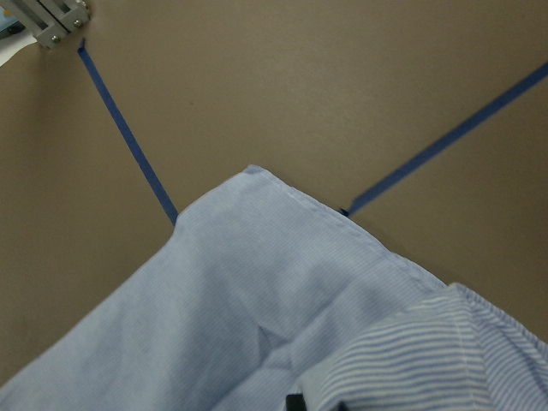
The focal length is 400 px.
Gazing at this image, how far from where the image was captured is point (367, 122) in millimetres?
350

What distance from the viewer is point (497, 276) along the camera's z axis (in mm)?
289

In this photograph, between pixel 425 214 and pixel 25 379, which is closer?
pixel 425 214

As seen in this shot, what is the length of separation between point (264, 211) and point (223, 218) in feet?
0.124

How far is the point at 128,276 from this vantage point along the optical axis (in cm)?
36.0

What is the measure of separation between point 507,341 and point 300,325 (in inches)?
5.45

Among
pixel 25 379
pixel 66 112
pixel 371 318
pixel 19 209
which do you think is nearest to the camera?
pixel 371 318

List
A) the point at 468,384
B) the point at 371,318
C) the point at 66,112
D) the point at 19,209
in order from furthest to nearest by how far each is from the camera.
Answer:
the point at 66,112
the point at 19,209
the point at 371,318
the point at 468,384

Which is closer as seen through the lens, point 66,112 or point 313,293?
point 313,293

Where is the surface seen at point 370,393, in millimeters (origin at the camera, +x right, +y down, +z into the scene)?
(41, 83, 172)

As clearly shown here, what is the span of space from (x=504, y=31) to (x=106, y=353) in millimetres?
448

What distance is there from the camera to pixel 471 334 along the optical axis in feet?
0.601

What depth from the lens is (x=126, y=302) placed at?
13.68 inches

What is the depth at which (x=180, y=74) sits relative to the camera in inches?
16.58

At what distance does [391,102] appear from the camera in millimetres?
353

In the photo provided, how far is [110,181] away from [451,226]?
0.318 metres

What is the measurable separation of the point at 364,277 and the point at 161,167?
0.220m

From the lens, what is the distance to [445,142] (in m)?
0.331

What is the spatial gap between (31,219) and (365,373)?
0.375 metres

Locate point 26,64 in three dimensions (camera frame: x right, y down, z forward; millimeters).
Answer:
(-303, -170, 481)

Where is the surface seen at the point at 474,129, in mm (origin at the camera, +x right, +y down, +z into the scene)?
(166, -62, 329)

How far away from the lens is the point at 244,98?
39.2 centimetres

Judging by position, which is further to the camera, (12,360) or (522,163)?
(12,360)
